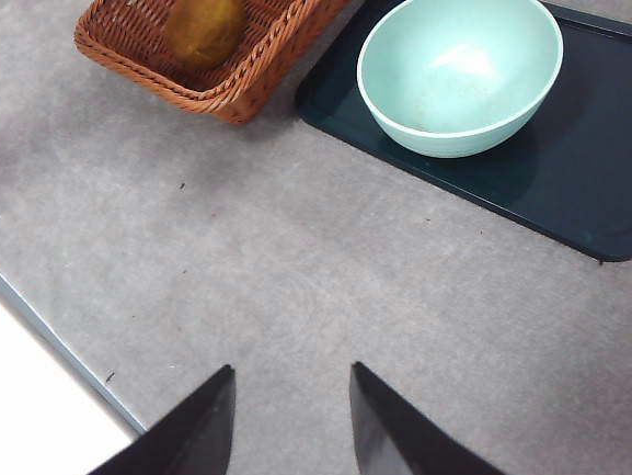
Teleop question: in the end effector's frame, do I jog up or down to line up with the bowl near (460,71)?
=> For pointing at the bowl near (460,71), the required vertical shift in the gripper's frame is up.
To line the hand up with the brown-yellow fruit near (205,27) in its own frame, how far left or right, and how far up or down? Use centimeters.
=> The gripper should go 6.8 cm to the left and 10.3 cm up.
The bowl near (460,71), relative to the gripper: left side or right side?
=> right
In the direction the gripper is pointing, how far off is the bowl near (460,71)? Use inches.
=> 11.1 in or so.
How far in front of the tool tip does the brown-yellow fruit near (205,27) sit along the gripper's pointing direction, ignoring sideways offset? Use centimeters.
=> Something like 33.4 cm.
